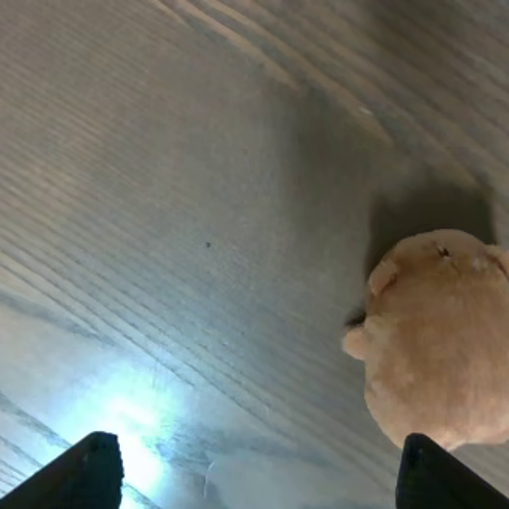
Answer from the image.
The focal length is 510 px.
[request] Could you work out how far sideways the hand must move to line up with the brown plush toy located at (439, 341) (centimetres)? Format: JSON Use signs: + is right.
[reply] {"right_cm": 8.2}
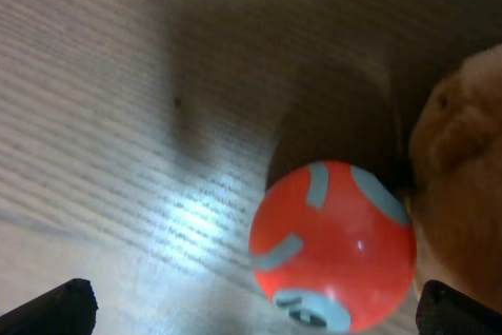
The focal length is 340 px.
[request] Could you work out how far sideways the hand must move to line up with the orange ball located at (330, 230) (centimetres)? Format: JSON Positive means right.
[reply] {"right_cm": 2.5}
